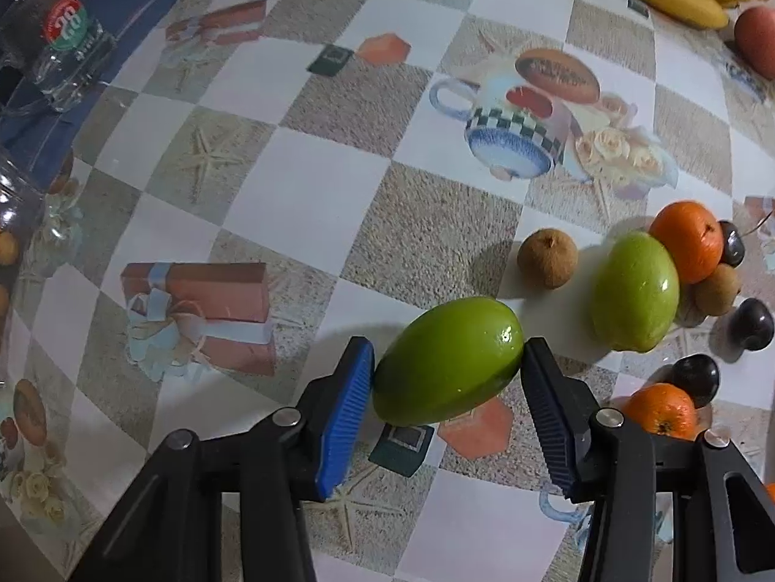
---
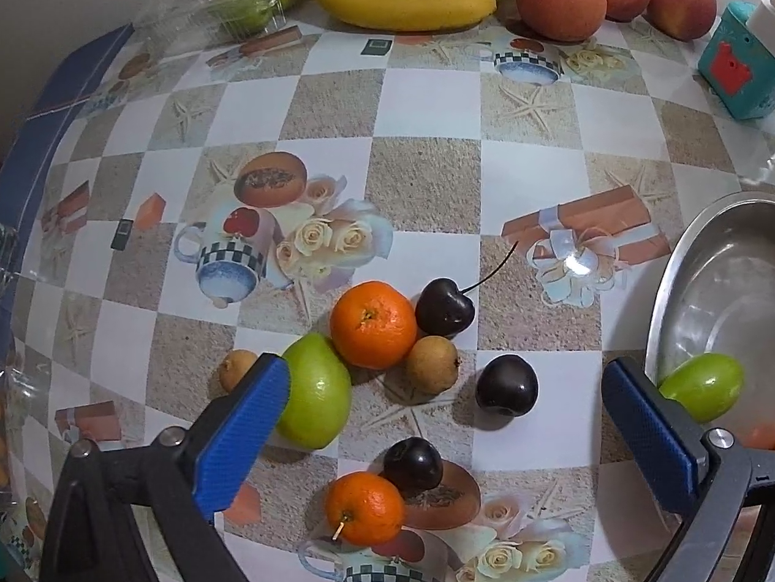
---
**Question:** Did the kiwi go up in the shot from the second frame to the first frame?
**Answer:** Yes.

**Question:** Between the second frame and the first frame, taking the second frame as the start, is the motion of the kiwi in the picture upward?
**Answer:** Yes.

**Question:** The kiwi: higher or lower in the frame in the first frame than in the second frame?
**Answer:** Higher.

